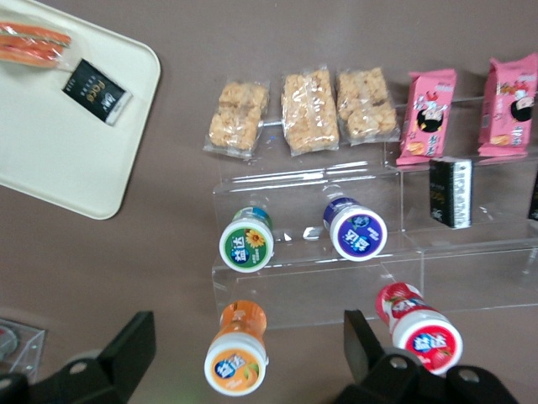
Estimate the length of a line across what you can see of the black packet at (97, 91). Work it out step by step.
Real size ≈ 5.1 cm
Opposite edges: (86, 108), (108, 78)
Size in pixels = √((108 - 86)² + (108 - 78)²) = 37 px
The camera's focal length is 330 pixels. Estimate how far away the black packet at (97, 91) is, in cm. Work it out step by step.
Depth = focal length · real size / size in pixels = 330 · 5.1 / 37 = 45.5 cm
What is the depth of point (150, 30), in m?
0.452
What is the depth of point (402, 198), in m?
0.483
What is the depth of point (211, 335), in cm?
52.8
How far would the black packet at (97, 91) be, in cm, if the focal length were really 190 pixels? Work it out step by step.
Depth = focal length · real size / size in pixels = 190 · 5.1 / 37 = 26.2 cm
